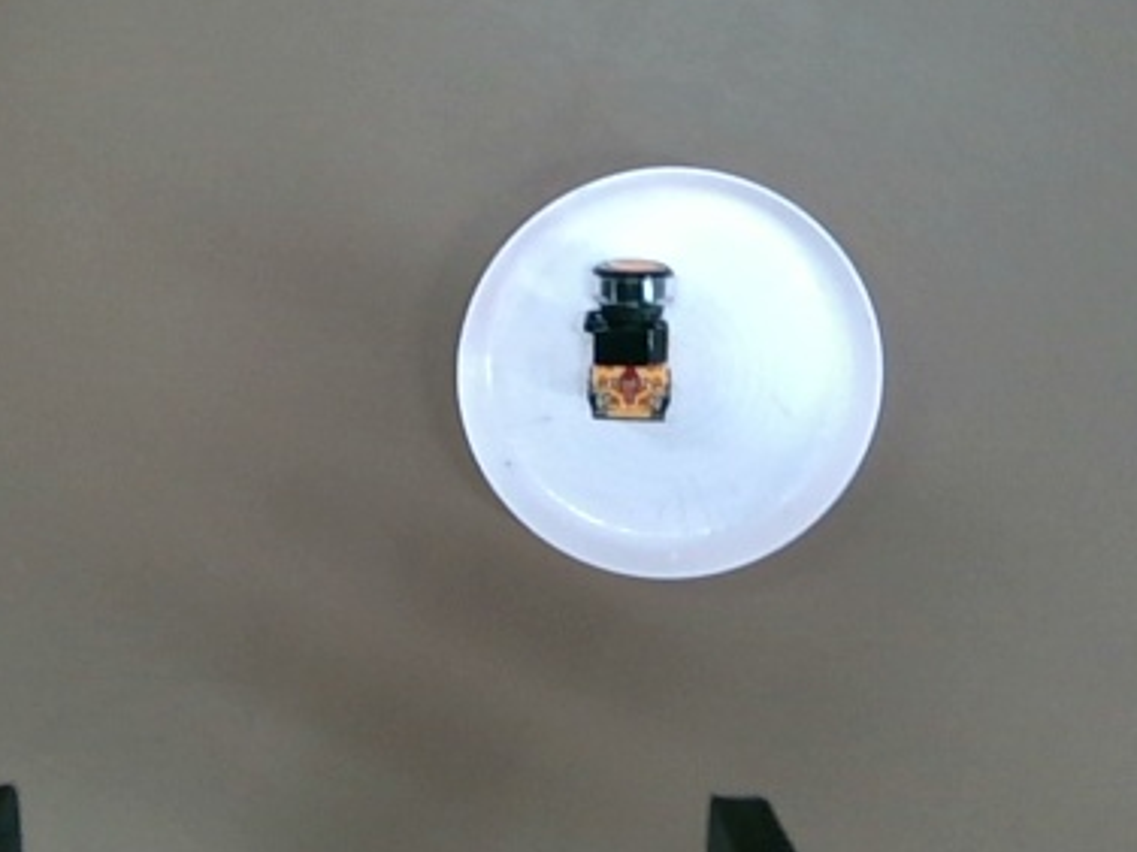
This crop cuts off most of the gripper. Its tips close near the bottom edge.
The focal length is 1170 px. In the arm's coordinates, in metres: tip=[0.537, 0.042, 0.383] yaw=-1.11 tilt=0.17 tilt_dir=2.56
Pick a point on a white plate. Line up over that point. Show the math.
White plate: at (690, 497)
Where the gripper would land: (542, 360)
Offset right in the picture ≈ 0.068 m
Offset up in the picture ≈ -0.063 m
Picture right, in the arm's axes = (cos(yaw), sin(yaw)) = (cos(-1.11), sin(-1.11)) = (0.445, -0.896)
Picture up, in the arm's axes = (-sin(yaw), cos(yaw)) = (0.896, 0.445)
Move = offset right * picture right + offset up * picture up = 0.068 * (0.445, -0.896) + (-0.063) * (0.896, 0.445) = (-0.026, -0.089) m
Target = tip + move = (0.537, 0.042) + (-0.026, -0.089) = (0.511, -0.047) m
Length of the move = sqrt((-0.026)^2 + (-0.089)^2) = 0.093 m
Lined up before the move (within 0.02 m)? 0.093 >= 0.02, so no
